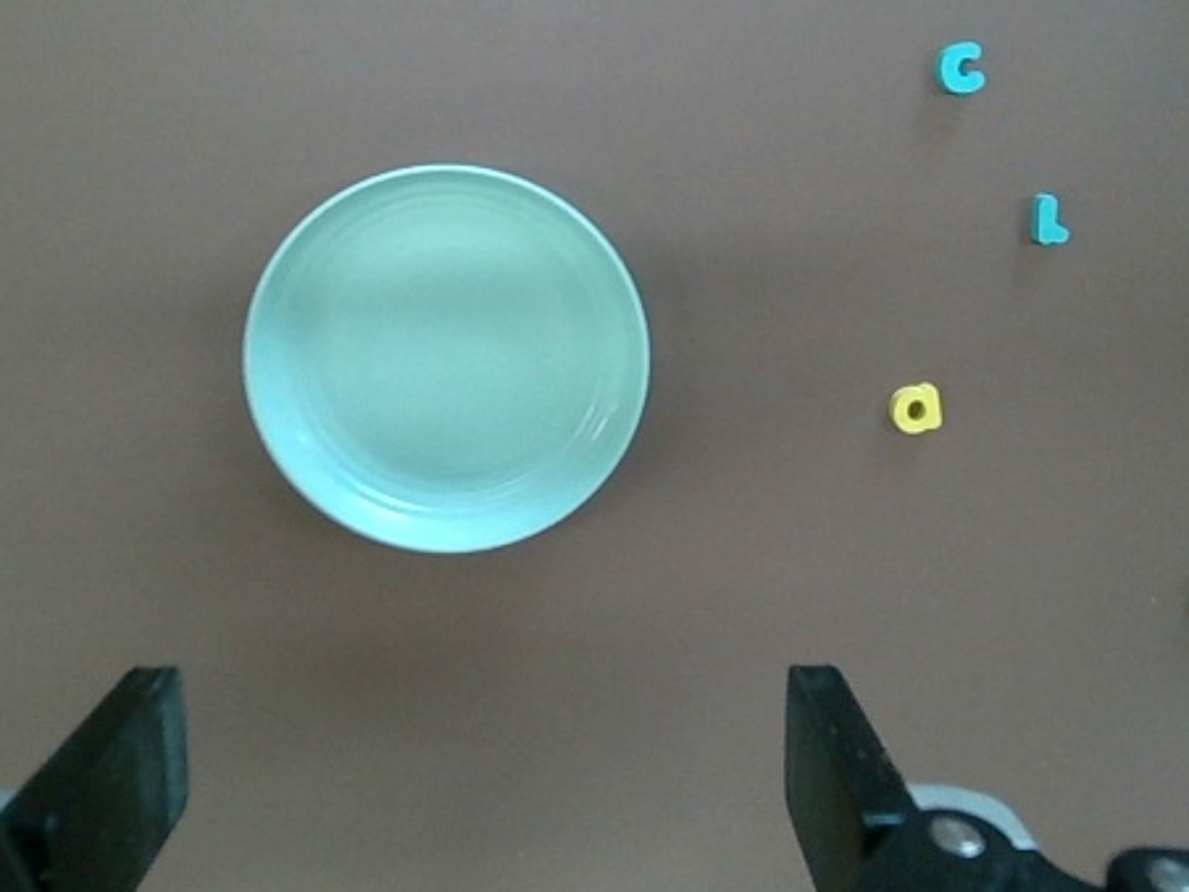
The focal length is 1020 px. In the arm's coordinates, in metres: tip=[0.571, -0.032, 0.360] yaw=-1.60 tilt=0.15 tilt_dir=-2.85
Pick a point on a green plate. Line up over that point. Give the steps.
Green plate: pixel (445, 356)
Going straight down, the gripper lands at: (496, 262)
Offset right in the picture ~ -0.028 m
Offset up in the picture ~ -0.048 m
Picture right, in the arm's axes = (cos(yaw), sin(yaw)) = (cos(-1.60), sin(-1.60)) = (-0.029, -1.000)
Picture up, in the arm's axes = (-sin(yaw), cos(yaw)) = (1.000, -0.029)
Move = offset right * picture right + offset up * picture up = -0.028 * (-0.029, -1.000) + (-0.048) * (1.000, -0.029) = (-0.047, 0.029) m
New position = tip + move = (0.571, -0.032) + (-0.047, 0.029) = (0.524, -0.003) m
Length of the move = sqrt((-0.047)**2 + 0.029**2) = 0.055 m
Lined up before the move (within 0.02 m)? 0.055 >= 0.02, so no
